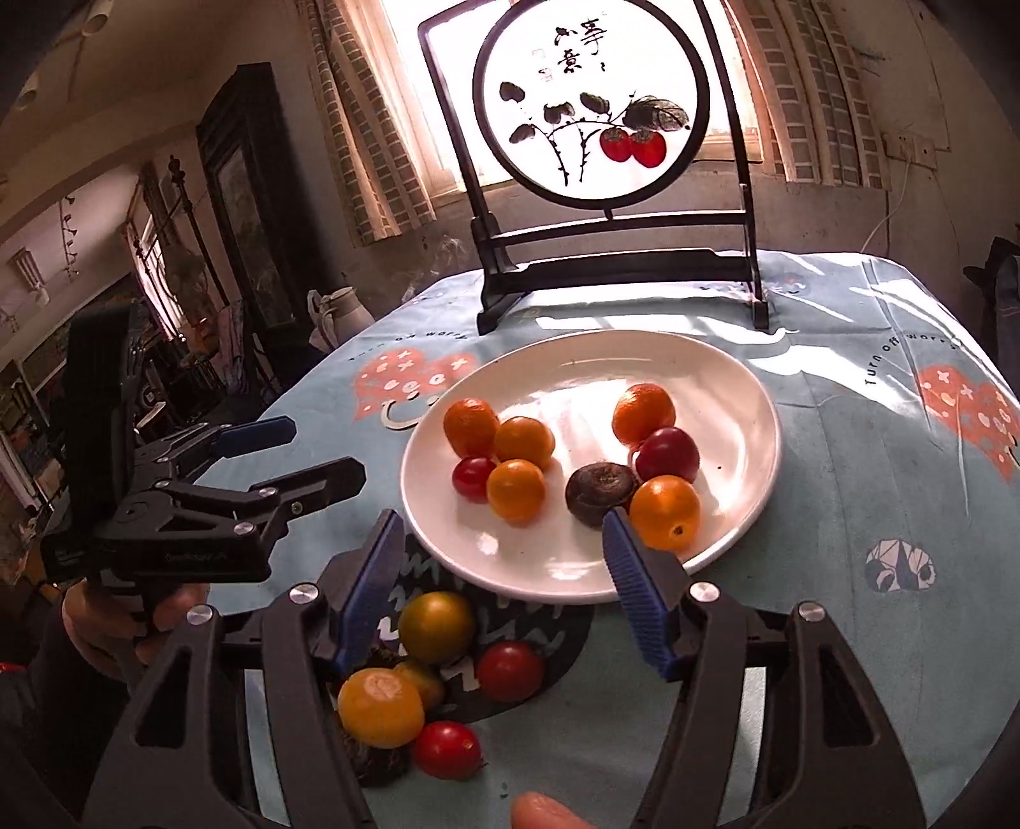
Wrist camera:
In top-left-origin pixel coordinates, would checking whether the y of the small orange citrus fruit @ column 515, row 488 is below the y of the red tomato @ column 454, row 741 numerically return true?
yes
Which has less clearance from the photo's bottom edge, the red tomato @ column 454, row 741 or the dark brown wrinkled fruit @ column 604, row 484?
the red tomato
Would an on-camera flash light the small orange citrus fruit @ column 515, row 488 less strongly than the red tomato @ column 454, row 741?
yes
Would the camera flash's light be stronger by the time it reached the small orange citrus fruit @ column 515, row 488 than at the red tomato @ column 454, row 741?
no
